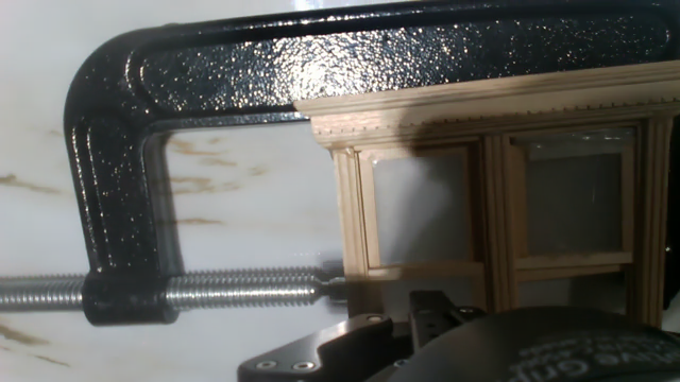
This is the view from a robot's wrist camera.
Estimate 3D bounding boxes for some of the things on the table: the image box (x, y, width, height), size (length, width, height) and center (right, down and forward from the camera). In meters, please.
- wooden miniature window: [508, 126, 128, 153]; [0.063, 0.050, 0.016]; [0.099, 0.005, 0.211] m
- wooden miniature window: [357, 139, 130, 171]; [0.074, 0.052, 0.016]; [0.037, 0.015, 0.220] m

